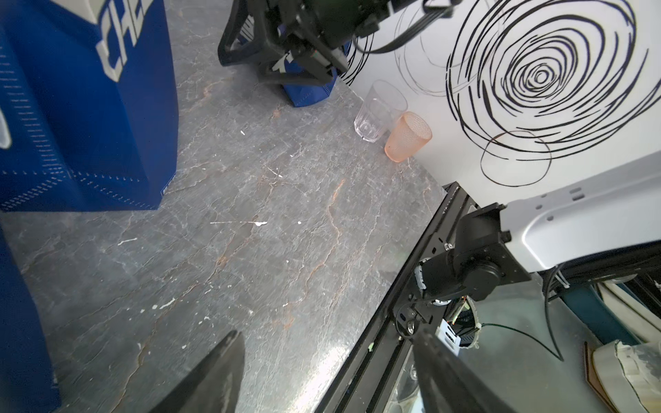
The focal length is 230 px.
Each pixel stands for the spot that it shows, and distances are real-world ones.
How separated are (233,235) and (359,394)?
226 mm

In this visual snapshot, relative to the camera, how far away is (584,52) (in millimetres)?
375

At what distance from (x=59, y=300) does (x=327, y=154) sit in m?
0.367

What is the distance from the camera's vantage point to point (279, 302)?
271mm

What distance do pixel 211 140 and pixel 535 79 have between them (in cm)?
57.2

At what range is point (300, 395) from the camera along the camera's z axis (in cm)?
23.7

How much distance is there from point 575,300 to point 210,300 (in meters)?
0.734

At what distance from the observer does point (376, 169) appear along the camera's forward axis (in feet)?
1.546

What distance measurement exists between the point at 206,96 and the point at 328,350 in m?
0.391

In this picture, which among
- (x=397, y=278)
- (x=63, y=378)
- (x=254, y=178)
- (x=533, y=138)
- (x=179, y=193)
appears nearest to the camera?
(x=63, y=378)

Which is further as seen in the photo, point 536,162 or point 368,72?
point 368,72

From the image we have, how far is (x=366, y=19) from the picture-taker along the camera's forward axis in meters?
0.182

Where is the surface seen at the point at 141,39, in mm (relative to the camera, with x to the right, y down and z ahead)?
(-130, -111, 160)

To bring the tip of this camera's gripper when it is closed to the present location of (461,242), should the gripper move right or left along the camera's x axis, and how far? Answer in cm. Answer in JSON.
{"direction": "right", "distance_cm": 17.0}

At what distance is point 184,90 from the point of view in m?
0.357

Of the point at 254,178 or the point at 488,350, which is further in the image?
the point at 488,350

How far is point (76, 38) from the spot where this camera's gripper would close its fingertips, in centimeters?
18.7

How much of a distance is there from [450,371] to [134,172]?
0.258m

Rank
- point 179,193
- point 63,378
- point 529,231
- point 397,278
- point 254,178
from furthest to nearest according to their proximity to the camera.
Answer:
point 397,278 → point 254,178 → point 179,193 → point 529,231 → point 63,378

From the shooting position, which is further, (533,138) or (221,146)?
(533,138)

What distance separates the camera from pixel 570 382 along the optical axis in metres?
0.415

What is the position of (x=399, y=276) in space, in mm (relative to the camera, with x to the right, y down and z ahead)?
(114, 101, 369)

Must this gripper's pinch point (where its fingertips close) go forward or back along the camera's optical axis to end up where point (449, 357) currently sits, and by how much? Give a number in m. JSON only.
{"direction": "back", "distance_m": 0.022}

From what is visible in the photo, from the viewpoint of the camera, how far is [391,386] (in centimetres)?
27.8

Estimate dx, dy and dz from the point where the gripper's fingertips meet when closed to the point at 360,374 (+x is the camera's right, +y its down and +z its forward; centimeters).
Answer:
(3.8, 13.2, 17.6)

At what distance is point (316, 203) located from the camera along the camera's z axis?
36.4 cm

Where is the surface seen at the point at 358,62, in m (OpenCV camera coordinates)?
(0.080, -0.363, 0.610)
